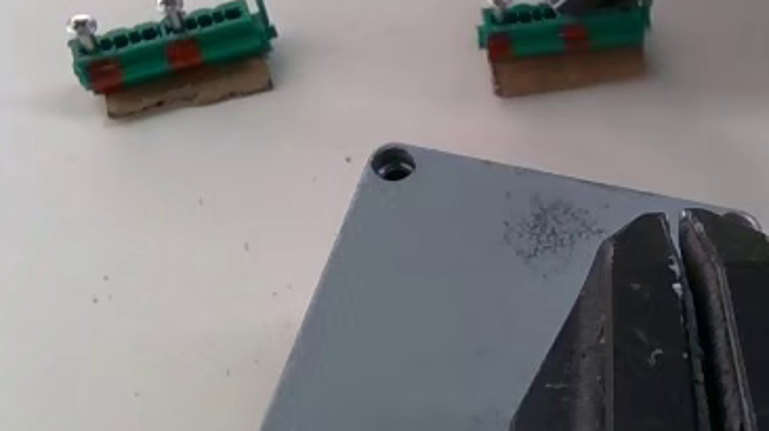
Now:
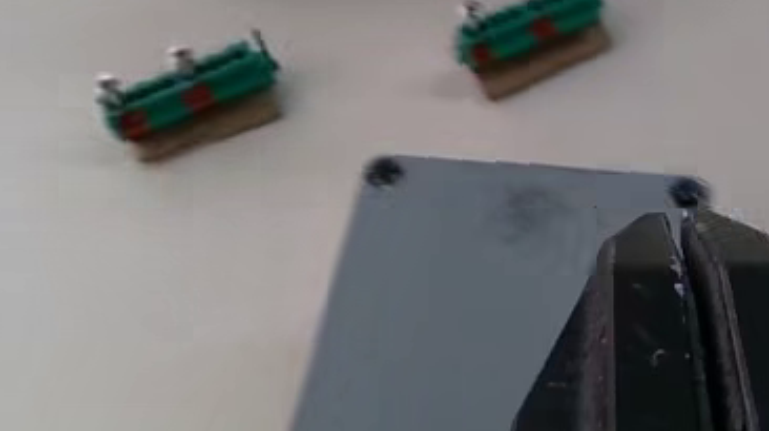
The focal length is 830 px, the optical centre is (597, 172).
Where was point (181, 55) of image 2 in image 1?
[170, 4]
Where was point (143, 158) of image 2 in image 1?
[112, 115]
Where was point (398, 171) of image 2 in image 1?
[412, 165]
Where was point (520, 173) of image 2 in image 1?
[548, 184]
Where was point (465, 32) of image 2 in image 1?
[488, 19]
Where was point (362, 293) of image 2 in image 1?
[355, 299]
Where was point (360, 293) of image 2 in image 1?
[352, 299]
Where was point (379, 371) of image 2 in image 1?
[366, 394]
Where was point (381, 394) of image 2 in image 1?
[365, 423]
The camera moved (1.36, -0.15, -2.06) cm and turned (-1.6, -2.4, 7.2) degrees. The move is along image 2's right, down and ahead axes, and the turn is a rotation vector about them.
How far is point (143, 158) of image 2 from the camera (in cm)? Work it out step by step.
Match in image 1: (112, 115)
Lens distortion: small
Corrected for the turn = (112, 115) rotated by (1.6, 2.4, -7.2) degrees = (152, 151)
Disparity in x = 152 - 143 = 9 px, too small to triangulate
Depth: about 23.7 cm
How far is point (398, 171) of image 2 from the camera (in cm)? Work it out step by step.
Match in image 1: (412, 165)
Lens distortion: small
Corrected for the turn = (412, 165) rotated by (1.6, 2.4, -7.2) degrees = (447, 163)
Disparity in x = 447 - 398 = 49 px
Pixels from centre = 447 - 597 = -150 px
Depth = (focal length * move right - pixels from centre * move ahead) / disparity = (830 * 1.36 - (-150) * (-2.06)) / 49 = (1128.8 - 309) / 49 = 819.8 / 49 = 16.7 cm
